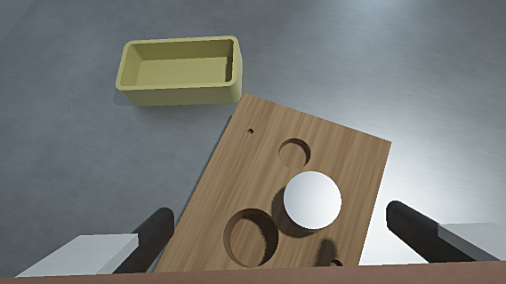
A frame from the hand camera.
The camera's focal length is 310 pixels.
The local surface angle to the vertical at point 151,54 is 0°.
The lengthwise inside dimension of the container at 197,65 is 10.8 cm.
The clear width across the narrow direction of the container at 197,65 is 5.0 cm.
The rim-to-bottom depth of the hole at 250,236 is 3.0 cm.
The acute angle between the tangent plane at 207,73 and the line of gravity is 90°.
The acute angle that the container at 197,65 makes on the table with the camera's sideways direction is 1°.
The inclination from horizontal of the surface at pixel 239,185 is 0°.
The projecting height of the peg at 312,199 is 2.5 cm.
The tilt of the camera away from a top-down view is 22°.
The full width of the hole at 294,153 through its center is 2.5 cm.
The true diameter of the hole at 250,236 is 3.9 cm.
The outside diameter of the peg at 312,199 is 3.7 cm.
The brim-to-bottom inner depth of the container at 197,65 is 2.9 cm.
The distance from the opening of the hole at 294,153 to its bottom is 1.0 cm.
